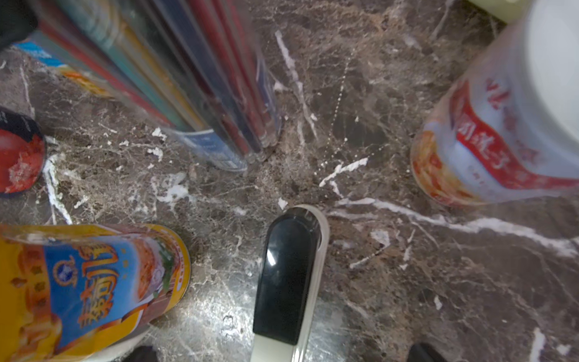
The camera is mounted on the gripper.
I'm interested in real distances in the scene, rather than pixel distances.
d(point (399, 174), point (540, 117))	11.7 cm
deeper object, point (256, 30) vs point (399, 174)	Point (256, 30)
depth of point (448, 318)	18.2 cm
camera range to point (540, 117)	8.4 cm
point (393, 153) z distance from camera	20.3 cm
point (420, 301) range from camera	18.6 cm
